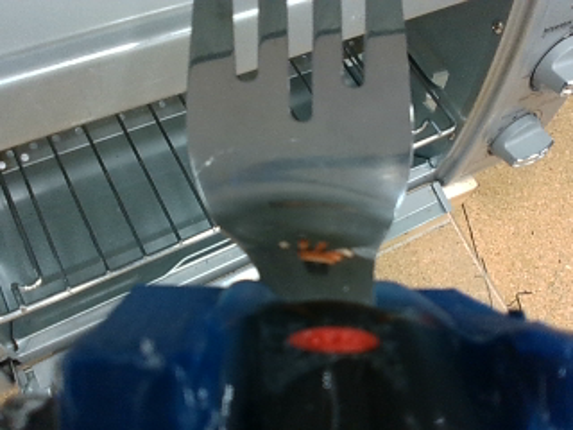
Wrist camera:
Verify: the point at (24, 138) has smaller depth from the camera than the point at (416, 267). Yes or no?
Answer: Yes
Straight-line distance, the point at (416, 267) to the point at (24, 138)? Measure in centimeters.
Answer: 32.1
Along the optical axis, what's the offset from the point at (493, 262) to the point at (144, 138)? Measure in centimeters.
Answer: -14.2
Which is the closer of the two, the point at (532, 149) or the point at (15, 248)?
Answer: point at (15, 248)
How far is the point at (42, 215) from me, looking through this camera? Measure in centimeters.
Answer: 27.2
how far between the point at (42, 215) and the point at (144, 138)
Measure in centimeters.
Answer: 6.7
